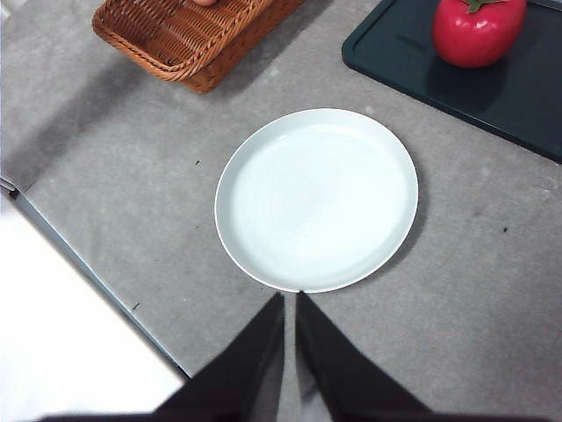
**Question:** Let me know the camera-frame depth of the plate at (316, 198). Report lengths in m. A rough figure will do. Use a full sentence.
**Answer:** From where the picture was taken, the plate at (316, 198) is about 0.37m away.

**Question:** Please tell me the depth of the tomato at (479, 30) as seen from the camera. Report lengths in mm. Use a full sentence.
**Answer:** Relative to the camera, the tomato at (479, 30) sits at a depth of 340mm.

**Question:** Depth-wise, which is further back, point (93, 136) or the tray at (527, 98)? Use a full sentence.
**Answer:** Of the two, point (93, 136) and the tray at (527, 98), the farther is point (93, 136).

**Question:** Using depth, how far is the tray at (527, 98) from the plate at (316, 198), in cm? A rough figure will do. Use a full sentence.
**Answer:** Measured in 3D, the distance from the tray at (527, 98) to the plate at (316, 198) is 21cm.

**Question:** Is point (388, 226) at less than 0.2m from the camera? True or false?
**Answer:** False

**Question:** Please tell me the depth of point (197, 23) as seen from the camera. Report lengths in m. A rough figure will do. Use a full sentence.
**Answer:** The depth of point (197, 23) is 0.52m.

